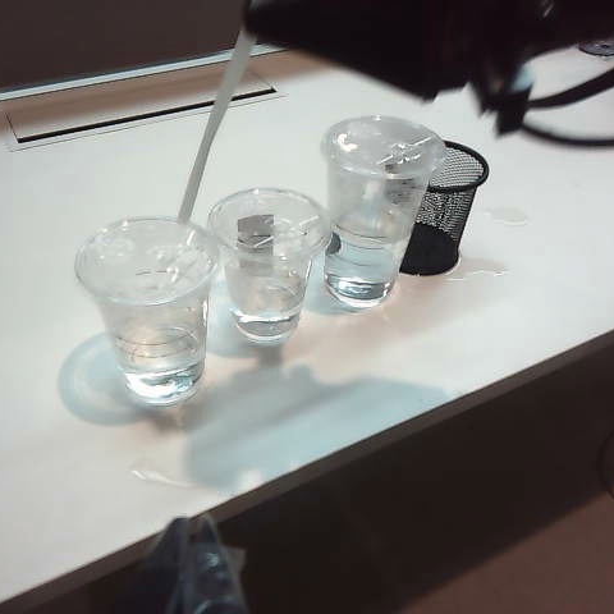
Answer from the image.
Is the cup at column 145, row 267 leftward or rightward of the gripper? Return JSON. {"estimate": "left"}
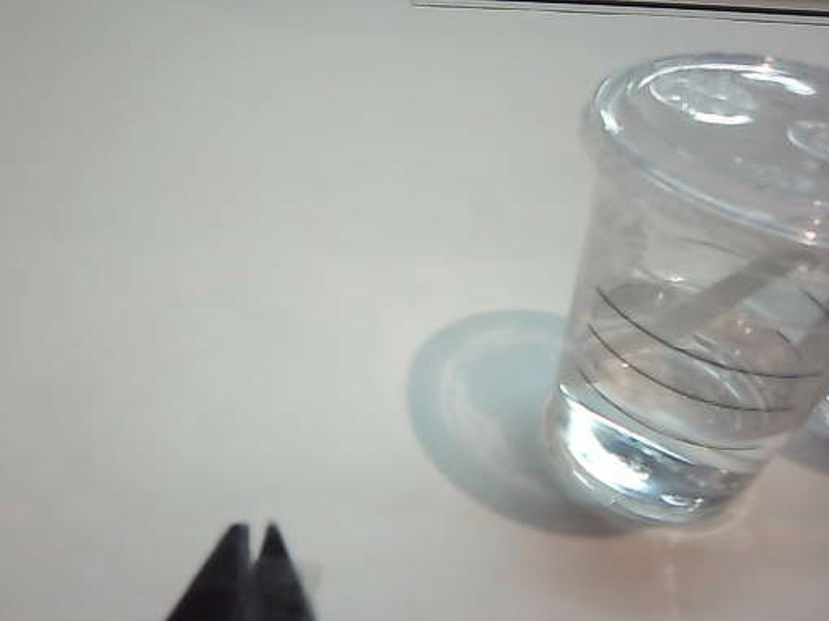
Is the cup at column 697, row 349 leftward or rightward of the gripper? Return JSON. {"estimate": "right"}
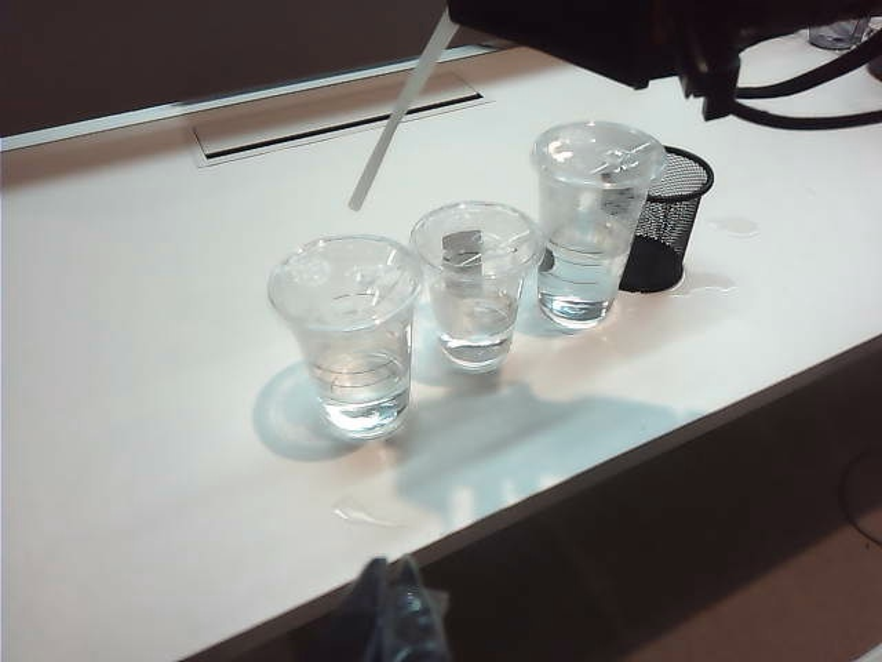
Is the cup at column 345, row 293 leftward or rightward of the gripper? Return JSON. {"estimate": "left"}
